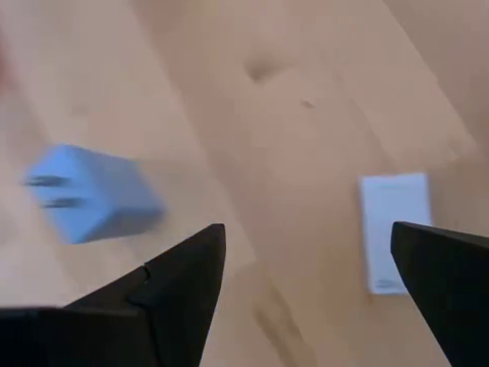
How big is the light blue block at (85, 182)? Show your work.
Real size ≈ 5.6 cm
Edge pixels: (60, 145), (123, 236)
Size in the image = √((123 - 60)² + (236 - 145)²) = 111 px
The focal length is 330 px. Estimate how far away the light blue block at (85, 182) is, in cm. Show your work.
Distance from the camera = focal length × real size / size in the image = 330 × 5.6 / 111 = 16.6 cm
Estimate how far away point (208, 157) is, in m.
0.208
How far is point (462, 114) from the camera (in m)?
0.190
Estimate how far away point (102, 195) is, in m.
0.158
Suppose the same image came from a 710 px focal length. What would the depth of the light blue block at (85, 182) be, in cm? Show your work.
Distance from the camera = focal length × real size / size in the image = 710 × 5.6 / 111 = 35.8 cm
